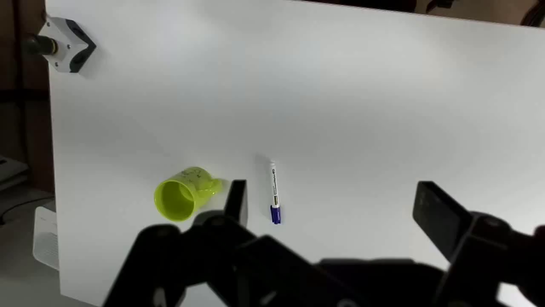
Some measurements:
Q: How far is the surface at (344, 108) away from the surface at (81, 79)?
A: ~22.0 in
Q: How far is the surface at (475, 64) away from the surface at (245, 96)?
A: ~15.8 in
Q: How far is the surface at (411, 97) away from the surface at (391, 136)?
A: ~3.0 in
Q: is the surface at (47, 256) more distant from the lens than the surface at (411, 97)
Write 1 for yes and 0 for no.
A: 1
